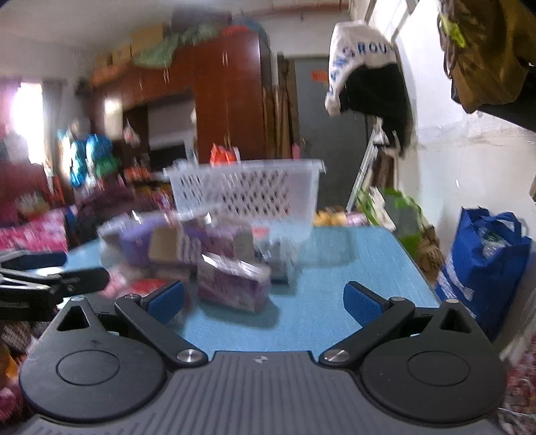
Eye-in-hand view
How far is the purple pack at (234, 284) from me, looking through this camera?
Maybe 21.5 centimetres.
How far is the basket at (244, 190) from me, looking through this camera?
Maybe 39.7 centimetres.
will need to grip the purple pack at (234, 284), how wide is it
Somewhere near 4.6 centimetres.
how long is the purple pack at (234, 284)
About 6.9 centimetres, I think.
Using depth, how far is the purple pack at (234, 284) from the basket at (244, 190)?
roughly 21.1 centimetres
